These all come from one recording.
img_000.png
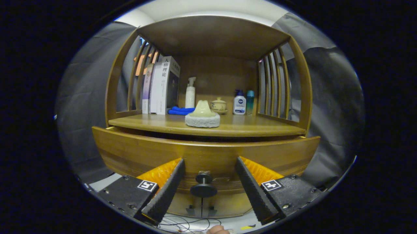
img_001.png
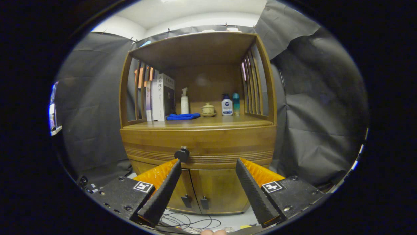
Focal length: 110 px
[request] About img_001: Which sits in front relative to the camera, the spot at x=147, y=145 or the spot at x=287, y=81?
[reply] The spot at x=147, y=145
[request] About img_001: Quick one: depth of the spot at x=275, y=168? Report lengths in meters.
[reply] 0.817 m
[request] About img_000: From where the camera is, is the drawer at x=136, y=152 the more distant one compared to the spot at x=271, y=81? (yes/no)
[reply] No
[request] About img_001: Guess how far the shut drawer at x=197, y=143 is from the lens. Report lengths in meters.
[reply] 0.292 m
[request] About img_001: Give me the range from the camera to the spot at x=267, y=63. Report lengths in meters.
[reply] 0.257 m
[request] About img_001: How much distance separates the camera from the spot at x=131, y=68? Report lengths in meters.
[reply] 1.013 m
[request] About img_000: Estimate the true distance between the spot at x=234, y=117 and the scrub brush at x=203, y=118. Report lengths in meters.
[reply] 0.205 m
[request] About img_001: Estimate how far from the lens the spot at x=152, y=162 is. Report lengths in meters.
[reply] 0.312 m
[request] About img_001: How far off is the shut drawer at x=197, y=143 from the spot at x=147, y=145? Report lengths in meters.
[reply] 0.176 m
